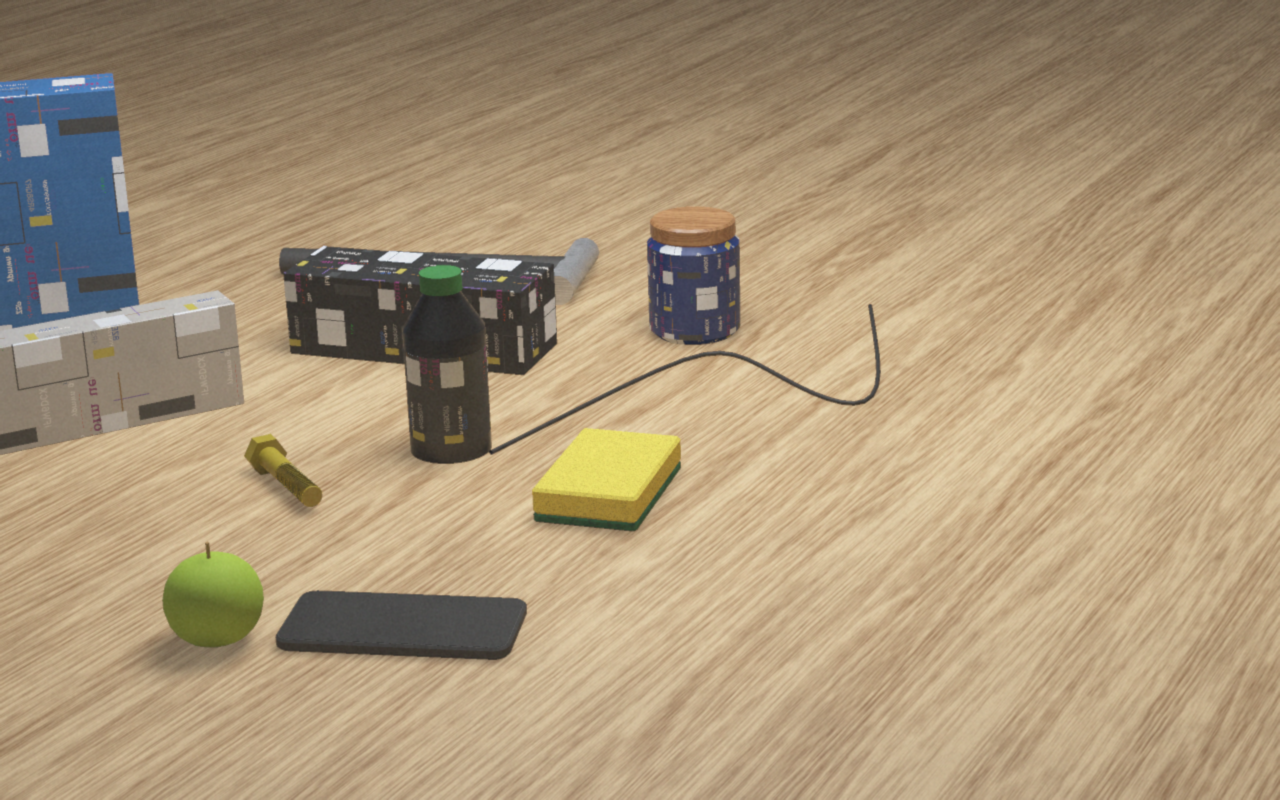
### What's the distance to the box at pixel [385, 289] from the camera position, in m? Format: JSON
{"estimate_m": 1.79}

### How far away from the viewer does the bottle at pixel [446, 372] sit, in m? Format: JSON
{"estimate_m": 1.59}

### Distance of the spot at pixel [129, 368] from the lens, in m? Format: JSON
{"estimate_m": 1.68}

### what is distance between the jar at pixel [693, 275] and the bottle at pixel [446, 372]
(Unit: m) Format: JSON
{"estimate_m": 0.29}

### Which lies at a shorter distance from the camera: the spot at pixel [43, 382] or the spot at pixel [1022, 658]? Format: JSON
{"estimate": "spot at pixel [1022, 658]"}

